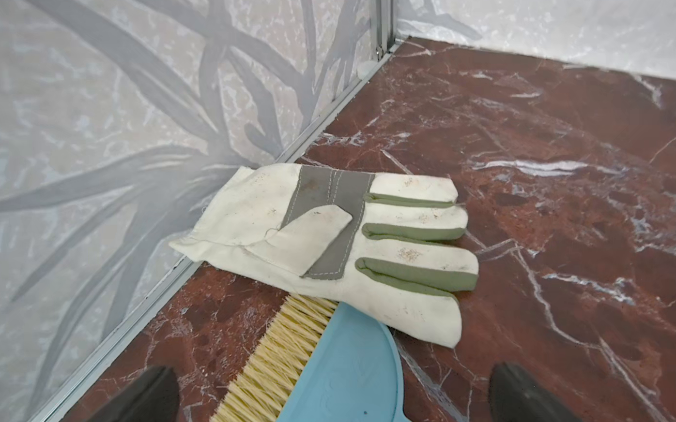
(1) Okay, how far behind point (402,374) does point (498,246) sit, in centimetres? Round it. Spell it out.
Solution: five centimetres
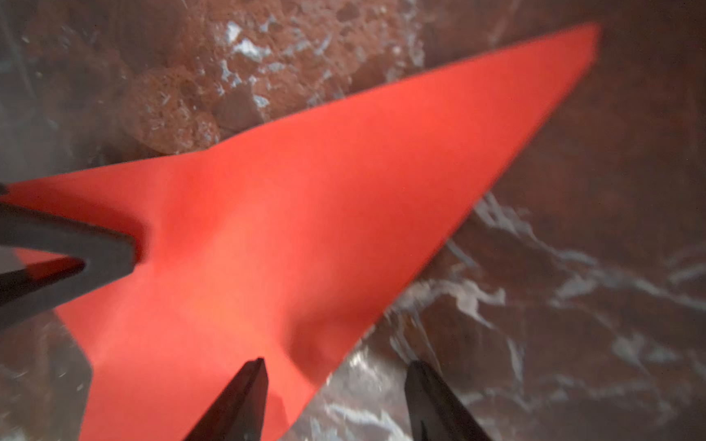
(2) Okay, how far behind point (465,29) does point (121,300) sit, in centimetres? Round it. Spell it out.
Solution: four centimetres
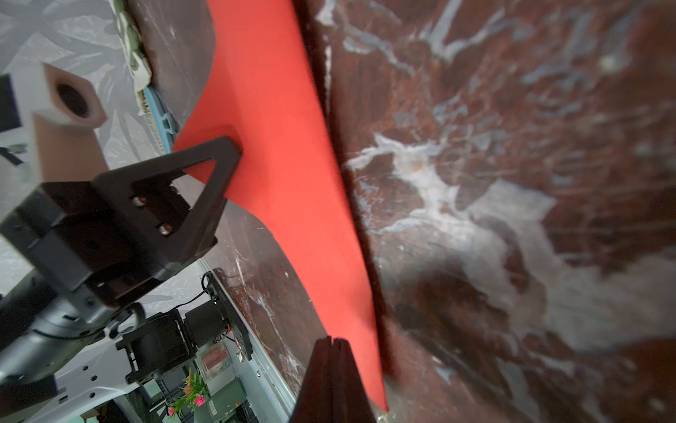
(3) Okay, how far behind point (82,245) does point (244,305) sit, in centimetres? Round it. Spell it out.
Solution: twenty-two centimetres
